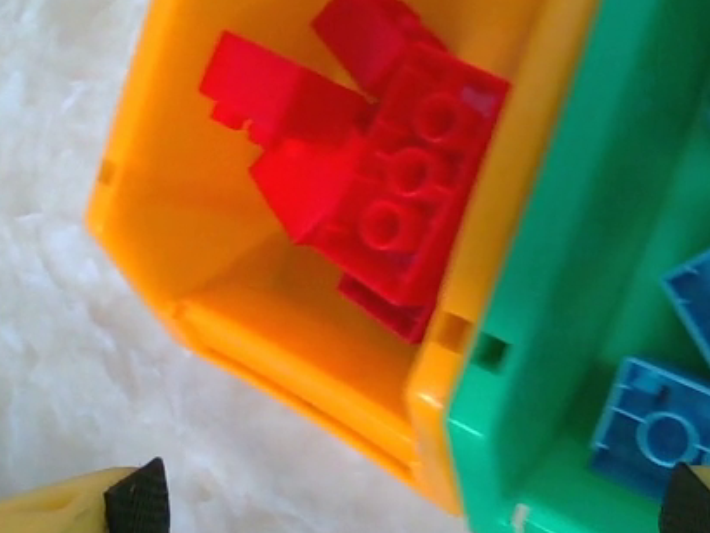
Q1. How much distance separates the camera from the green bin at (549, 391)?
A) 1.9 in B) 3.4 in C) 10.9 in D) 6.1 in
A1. D

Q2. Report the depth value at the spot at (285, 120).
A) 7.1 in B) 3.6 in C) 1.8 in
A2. A

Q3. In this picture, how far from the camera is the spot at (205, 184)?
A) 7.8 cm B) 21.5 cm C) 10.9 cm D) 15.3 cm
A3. B

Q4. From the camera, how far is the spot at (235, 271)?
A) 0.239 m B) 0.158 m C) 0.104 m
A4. A

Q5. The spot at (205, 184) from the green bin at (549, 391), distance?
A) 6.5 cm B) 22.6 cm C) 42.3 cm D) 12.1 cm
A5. D

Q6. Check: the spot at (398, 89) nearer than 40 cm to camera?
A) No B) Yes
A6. B

